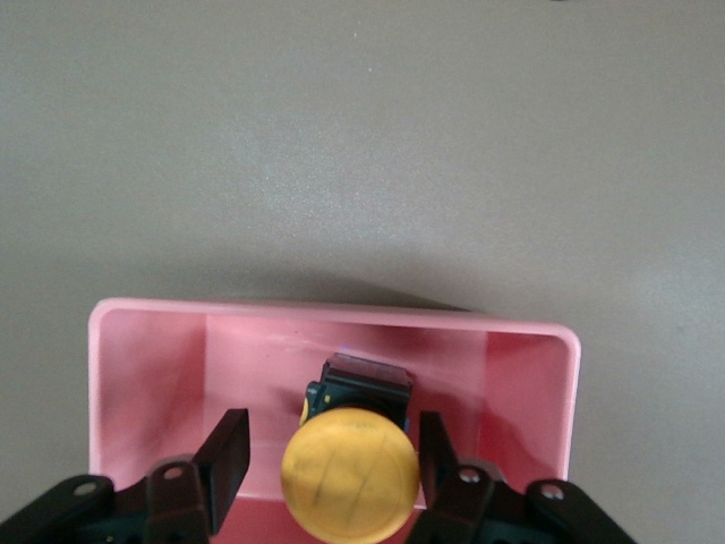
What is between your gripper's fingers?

A round yellow object with a black part

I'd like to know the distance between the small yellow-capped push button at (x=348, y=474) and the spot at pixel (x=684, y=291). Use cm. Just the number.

17.4

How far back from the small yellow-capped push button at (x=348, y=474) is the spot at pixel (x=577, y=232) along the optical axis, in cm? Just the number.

7.8

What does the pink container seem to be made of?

Plastic

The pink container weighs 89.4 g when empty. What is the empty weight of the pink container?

89.4 g

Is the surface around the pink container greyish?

Yes, it is

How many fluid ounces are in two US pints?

32 fluid ounces

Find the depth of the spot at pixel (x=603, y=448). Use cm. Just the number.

20.1

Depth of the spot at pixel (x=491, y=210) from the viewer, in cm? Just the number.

19.4

